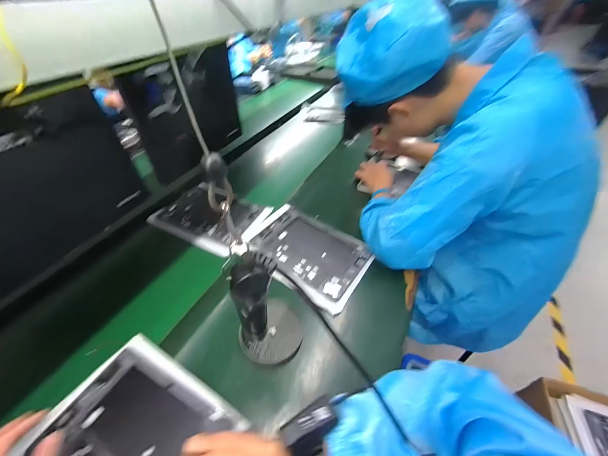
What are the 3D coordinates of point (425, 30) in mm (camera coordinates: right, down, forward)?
(195, -316, 412)

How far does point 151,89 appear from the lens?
0.596m

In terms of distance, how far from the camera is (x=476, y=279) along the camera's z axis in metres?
0.601

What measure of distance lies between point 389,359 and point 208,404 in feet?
0.992

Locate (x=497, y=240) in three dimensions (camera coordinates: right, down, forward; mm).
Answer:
(401, 26, 533)

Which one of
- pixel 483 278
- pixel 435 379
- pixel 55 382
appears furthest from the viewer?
pixel 483 278

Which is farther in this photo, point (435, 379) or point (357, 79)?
point (357, 79)

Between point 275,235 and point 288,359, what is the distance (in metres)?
0.286

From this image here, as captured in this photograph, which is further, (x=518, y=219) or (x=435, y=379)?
(x=518, y=219)

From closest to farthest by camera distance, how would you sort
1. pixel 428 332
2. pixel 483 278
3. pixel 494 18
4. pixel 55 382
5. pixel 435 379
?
1. pixel 435 379
2. pixel 55 382
3. pixel 483 278
4. pixel 428 332
5. pixel 494 18

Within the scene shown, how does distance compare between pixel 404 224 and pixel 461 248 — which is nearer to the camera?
pixel 404 224

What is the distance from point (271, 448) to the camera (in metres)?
0.288

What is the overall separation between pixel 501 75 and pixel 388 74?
19.1cm

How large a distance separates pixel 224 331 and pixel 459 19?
6.831ft

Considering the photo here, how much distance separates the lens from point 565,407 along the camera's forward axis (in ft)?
2.046

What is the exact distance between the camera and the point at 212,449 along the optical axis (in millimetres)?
284

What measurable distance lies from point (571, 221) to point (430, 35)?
424 mm

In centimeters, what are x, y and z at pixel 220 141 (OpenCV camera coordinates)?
(-28.7, -29.8, 88.6)

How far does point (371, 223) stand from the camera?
1.985 ft

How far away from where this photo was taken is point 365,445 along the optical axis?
0.271 metres

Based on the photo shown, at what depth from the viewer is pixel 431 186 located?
464 millimetres

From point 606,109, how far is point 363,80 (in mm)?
1069

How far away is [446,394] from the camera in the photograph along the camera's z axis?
28.5cm
